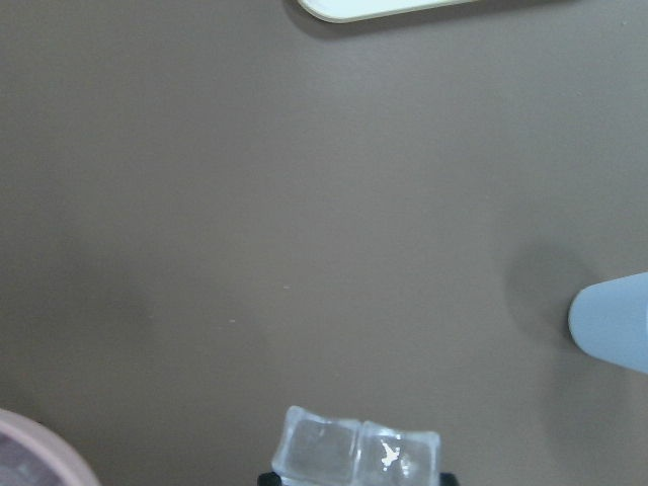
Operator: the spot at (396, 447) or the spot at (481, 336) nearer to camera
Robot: The spot at (396, 447).
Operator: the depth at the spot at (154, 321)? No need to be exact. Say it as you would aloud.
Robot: Thirty centimetres.
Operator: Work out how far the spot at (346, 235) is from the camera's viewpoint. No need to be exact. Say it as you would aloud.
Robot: Thirty-four centimetres.
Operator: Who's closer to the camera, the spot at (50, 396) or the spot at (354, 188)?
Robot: The spot at (50, 396).
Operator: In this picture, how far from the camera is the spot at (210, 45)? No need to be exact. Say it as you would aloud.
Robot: Thirty-three centimetres.
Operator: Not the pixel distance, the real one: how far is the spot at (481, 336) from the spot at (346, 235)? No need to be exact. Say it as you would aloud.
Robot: Thirteen centimetres.
